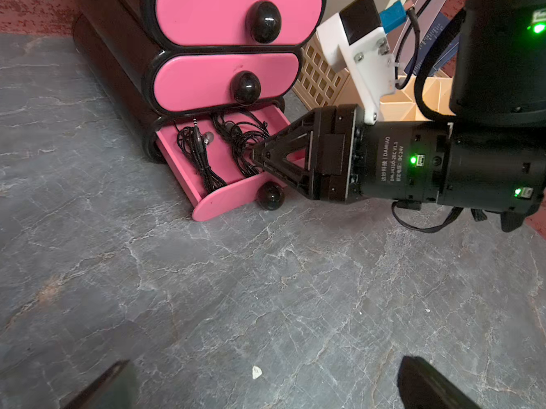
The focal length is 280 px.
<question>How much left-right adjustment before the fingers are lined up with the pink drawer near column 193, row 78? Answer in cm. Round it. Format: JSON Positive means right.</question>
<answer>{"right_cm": -7}</answer>
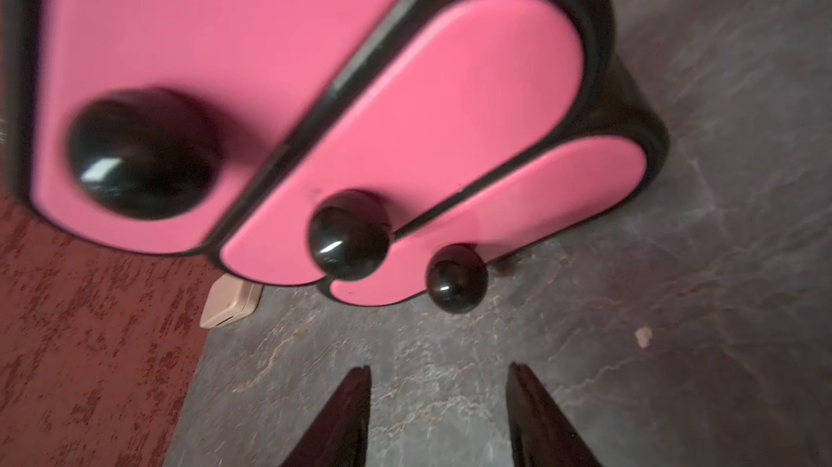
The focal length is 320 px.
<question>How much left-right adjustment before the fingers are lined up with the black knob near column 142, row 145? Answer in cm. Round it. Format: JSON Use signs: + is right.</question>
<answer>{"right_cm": -7}</answer>
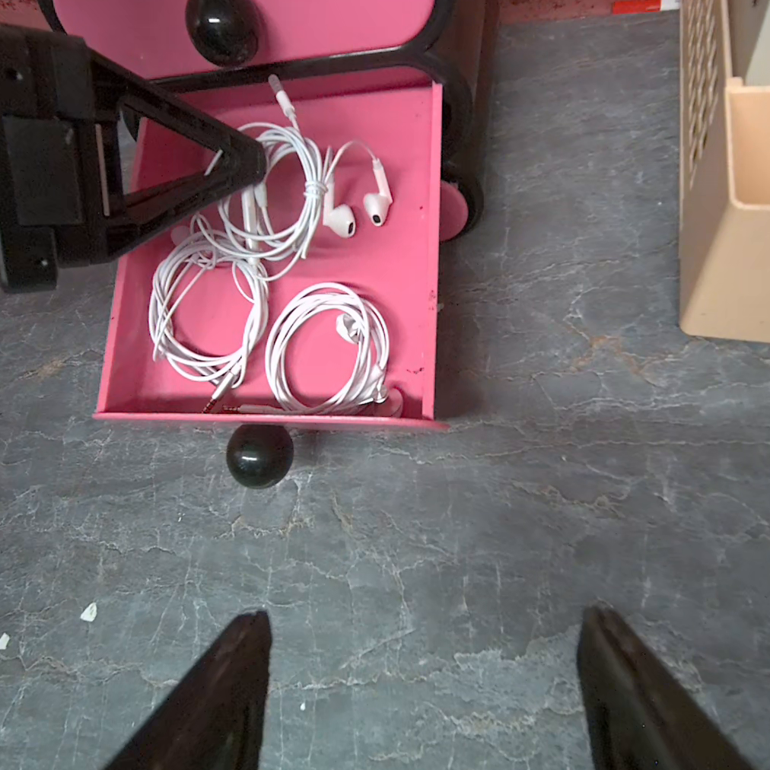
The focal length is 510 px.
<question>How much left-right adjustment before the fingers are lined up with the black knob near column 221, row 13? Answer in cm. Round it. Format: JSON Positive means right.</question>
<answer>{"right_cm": -8}</answer>
